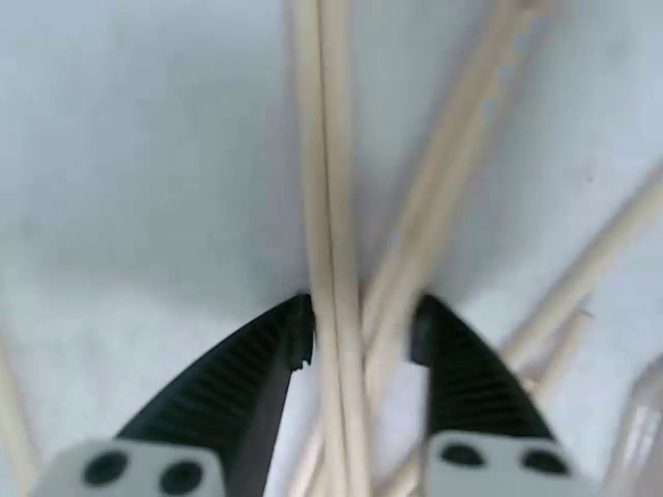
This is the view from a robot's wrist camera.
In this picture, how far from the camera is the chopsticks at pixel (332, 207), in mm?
127 mm

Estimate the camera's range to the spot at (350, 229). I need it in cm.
12.9 cm

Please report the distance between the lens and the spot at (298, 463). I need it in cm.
16.2 cm

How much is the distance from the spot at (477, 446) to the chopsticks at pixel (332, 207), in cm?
7.1 cm

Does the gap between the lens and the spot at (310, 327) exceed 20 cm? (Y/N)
N

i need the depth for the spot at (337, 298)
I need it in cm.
13.6 cm

